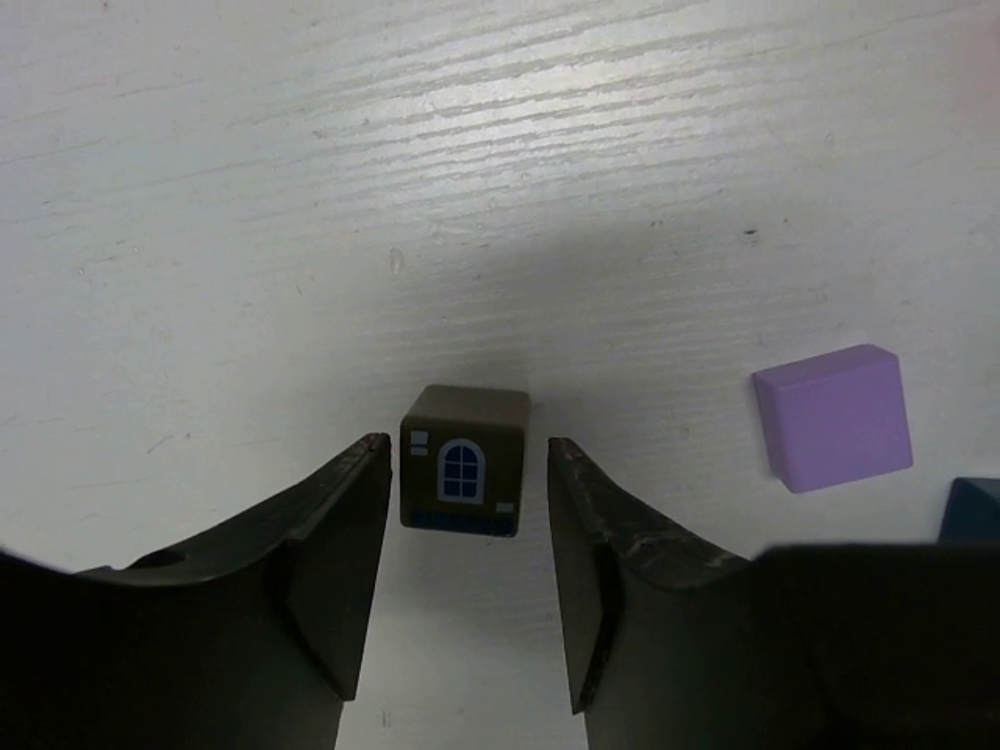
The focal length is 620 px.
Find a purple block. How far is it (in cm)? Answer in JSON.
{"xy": [832, 407], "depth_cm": 14.7}
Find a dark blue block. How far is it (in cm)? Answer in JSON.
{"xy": [974, 500], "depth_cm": 15.6}
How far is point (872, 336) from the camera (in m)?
0.15
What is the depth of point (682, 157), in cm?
14.8
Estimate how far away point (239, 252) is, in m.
0.17
